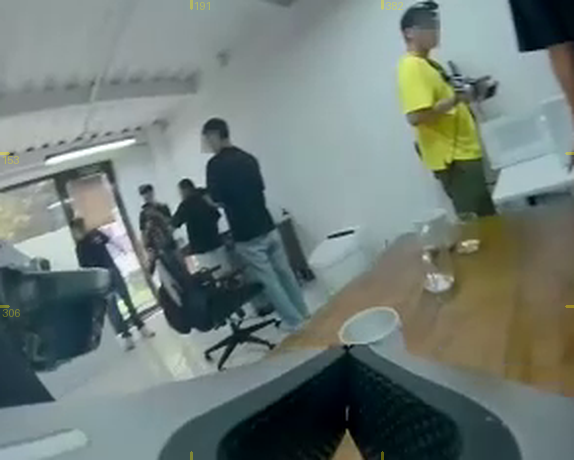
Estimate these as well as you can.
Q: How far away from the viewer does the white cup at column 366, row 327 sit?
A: About 1.2ft
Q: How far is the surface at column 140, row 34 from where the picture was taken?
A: About 8.0ft
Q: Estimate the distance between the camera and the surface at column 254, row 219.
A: About 7.3ft
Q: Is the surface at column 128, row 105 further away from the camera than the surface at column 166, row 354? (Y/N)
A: Y
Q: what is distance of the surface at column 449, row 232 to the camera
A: About 2.2ft
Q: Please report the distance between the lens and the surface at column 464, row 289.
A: About 1.6ft
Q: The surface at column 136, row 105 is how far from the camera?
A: About 12.8ft
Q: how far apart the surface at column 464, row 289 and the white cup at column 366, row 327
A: About 0.8ft
